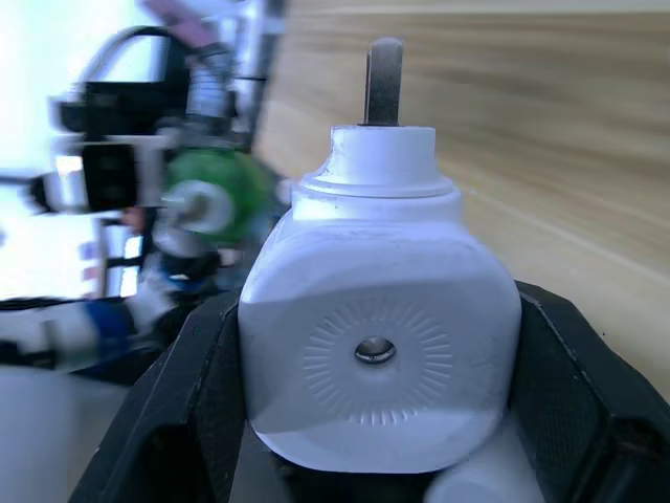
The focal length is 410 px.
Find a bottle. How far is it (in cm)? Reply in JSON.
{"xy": [380, 314], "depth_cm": 7.7}
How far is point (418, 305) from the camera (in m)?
0.076
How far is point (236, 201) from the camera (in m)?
0.232
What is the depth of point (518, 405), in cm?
8.3
